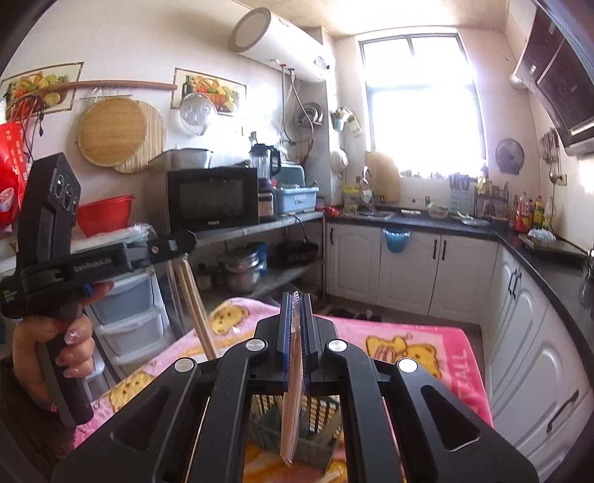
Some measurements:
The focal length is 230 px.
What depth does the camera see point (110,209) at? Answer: It's roughly 24.0 in from the lens.
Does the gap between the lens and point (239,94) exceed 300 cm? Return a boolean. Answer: False
